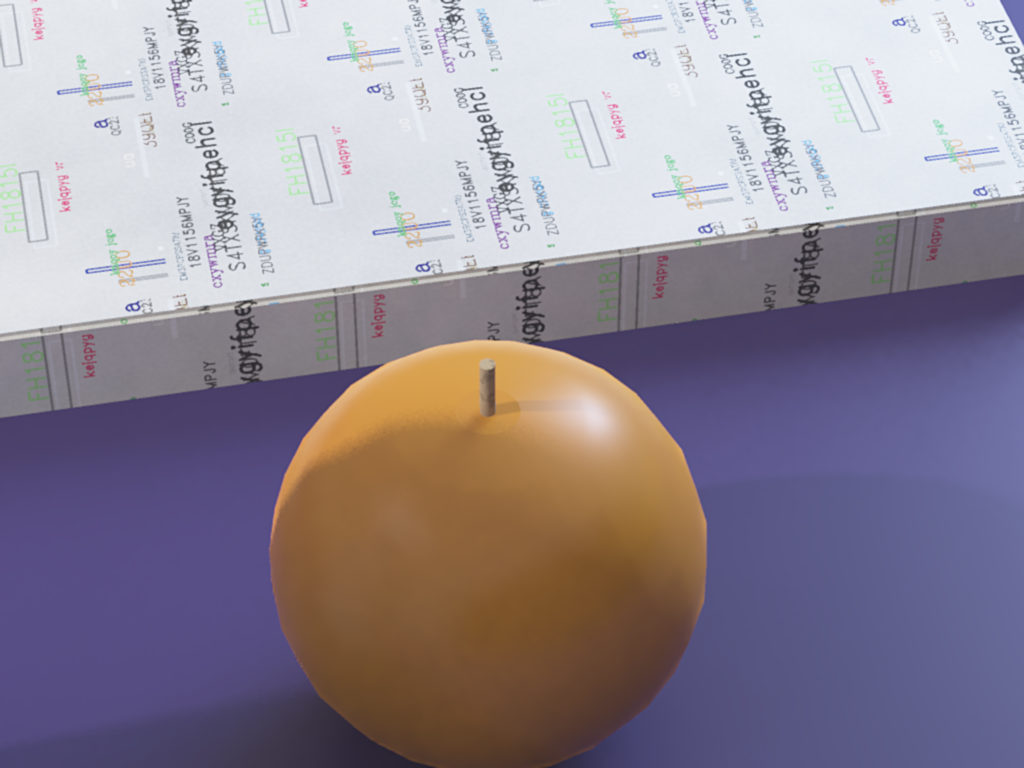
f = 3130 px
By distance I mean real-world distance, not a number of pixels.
**If I drew a straight line from the spot at pixel <338, 202> to the spot at pixel <944, 422>, how long would it be?**
~12.1cm

**Tell me if the spot at pixel <944, 422> is nearer to the camera than 100cm. (Y/N)**
Y

**i need the depth for the spot at pixel <978, 760>**
It's roughly 52.1cm from the lens.

**Between the spot at pixel <829, 583> and the spot at pixel <978, 760>, how far is it?**
They're about 4.5cm apart.

